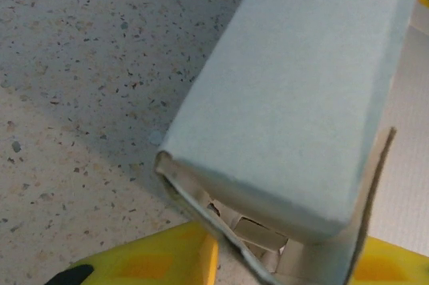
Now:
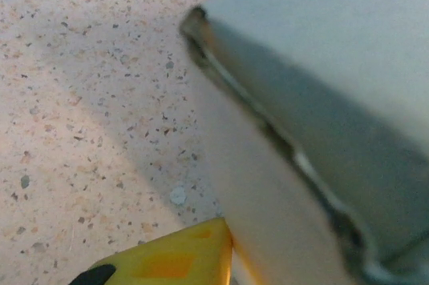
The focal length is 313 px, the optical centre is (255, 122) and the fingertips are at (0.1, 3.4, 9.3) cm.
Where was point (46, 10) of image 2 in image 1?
out of view
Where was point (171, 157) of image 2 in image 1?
[143, 107]
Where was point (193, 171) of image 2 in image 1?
[165, 116]
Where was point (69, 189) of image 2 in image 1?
[58, 147]
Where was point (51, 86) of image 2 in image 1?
[15, 59]
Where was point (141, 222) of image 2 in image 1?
[129, 164]
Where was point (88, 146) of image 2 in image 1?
[66, 108]
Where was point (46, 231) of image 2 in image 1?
[48, 184]
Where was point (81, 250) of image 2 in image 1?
[83, 194]
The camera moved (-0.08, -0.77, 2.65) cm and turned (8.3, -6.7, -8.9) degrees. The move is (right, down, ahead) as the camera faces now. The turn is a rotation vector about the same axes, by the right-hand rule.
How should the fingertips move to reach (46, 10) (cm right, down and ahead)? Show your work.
In image 1: out of view, so can't triangulate
Depth by eye ≈ 16.9 cm
Right of the camera ≈ -11.5 cm
Down from the camera ≈ -6.1 cm
From the fingertips = (right, down, depth) - fingertips = (-11.5, -6.1, 16.9) - (0.1, 3.4, 9.3) = (-11.6, -9.5, 7.6) cm
Between the fingers? no
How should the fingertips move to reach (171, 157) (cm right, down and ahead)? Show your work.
In image 1: (143, 107)
Lens distortion: small
Corrected for the turn = (143, 107) rotated by (-8.3, 6.7, 8.9) degrees = (183, 138)
Disparity in y = 138 - 157 = -19 px
Pixels from centre = 138 - 122 = 16 px
Depth = (focal length · move down - pixels from centre · move ahead) / disparity = (313 · (-0.77) - 16 · 2.65) / (-19) = (-241.01 - 42.4) / (-19) = -283.41 / (-19) = 14.9 cm
Right of the camera = (x - centre x) · depth / focal length = (171 - 255) · 14.9 / 313 = -4.0 cm
Down from the camera = (y - centre y) · depth / focal length = (157 - 122) · 14.9 / 313 = 1.7 cm
From the fingertips = (right, down, depth) - fingertips = (-4.0, 1.7, 14.9) - (0.1, 3.4, 9.3) = (-4.1, -1.7, 5.6) cm
Between the fingers? no
